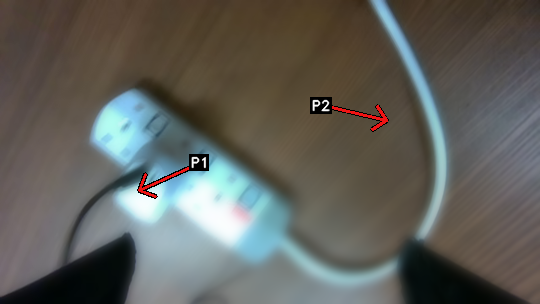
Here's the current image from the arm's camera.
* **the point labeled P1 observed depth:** 22.5 cm
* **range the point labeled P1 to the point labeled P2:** 21.6 cm
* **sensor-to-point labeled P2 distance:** 23.5 cm
